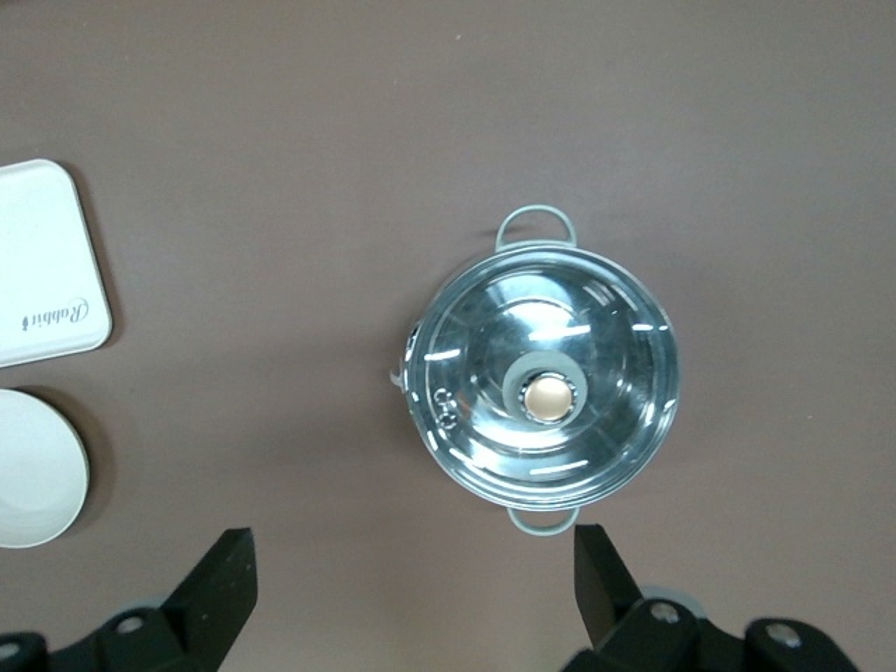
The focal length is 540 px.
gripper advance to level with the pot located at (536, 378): 10.9in
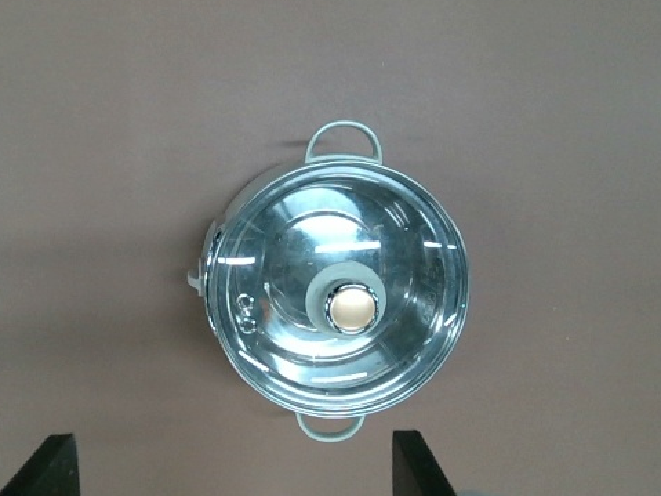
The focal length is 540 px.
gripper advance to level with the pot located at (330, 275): 11.7in
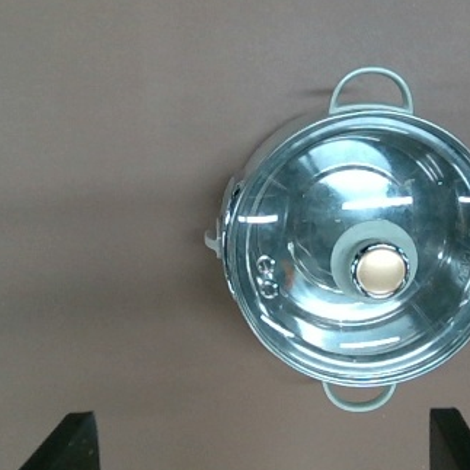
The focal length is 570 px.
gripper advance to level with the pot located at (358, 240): 11.2in
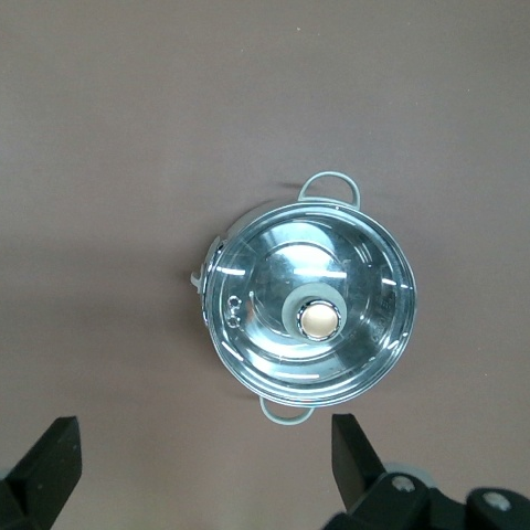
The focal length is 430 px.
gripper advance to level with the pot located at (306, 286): 11.9in
